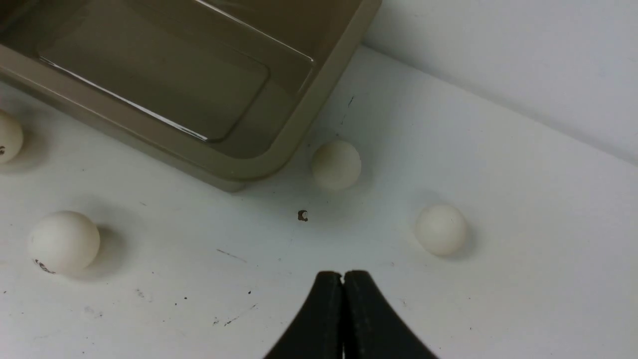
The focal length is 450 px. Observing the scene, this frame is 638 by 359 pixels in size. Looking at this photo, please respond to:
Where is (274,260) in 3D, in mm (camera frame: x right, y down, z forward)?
(-40, 54, 337)

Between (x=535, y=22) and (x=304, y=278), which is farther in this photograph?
(x=535, y=22)

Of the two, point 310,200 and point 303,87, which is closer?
point 310,200

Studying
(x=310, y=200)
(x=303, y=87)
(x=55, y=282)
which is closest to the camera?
(x=55, y=282)

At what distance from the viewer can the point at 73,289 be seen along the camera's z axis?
11.72 inches

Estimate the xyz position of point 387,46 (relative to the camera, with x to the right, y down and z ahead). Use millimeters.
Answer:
(60, -145, 463)

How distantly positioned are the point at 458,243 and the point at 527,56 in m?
0.195

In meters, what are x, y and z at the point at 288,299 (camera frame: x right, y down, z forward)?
(-0.029, 0.081, 0.326)

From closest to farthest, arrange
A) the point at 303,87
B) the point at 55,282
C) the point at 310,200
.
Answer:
the point at 55,282, the point at 310,200, the point at 303,87

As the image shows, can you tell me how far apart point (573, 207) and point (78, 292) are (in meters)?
0.417

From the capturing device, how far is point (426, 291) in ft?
1.158

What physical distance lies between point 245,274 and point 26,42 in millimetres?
271

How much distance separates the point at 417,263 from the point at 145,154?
0.231m

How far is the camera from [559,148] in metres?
0.459

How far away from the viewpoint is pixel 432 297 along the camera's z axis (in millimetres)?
352

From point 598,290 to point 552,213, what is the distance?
75 mm

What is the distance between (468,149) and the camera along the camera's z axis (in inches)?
16.96

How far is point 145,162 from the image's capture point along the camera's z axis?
351mm

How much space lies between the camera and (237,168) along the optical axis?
0.859 feet

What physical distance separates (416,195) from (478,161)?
7.9cm

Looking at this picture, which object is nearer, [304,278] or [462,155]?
[304,278]

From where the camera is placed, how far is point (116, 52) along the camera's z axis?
1.289ft

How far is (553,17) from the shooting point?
38.0 centimetres
